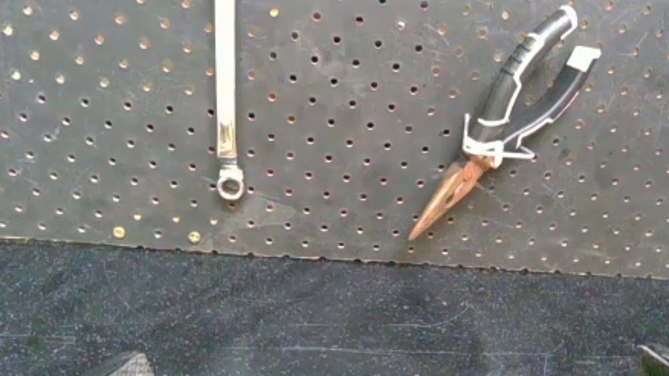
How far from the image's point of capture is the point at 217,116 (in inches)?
13.18

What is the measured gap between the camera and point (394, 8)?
0.304m

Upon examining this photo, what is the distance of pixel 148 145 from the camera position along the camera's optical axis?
0.345m

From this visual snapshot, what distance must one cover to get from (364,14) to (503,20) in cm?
8.8

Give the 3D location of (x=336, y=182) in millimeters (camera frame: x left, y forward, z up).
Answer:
(-3, 353, 4)

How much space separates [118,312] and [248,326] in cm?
8.2

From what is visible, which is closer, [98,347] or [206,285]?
[98,347]

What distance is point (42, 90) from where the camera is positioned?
0.330 m

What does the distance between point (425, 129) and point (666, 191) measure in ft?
0.626

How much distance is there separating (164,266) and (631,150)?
0.343 metres

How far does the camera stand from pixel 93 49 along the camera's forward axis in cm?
32.0

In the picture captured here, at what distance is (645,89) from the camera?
31.8 cm

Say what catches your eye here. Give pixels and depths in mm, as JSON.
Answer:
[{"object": "wrench", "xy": [223, 58], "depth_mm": 317}]

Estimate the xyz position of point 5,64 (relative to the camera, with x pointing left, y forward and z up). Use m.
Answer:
(0.202, 0.324, 0.075)

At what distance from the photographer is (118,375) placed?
0.290ft

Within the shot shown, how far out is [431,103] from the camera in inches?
12.91

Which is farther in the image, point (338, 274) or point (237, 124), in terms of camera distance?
point (338, 274)
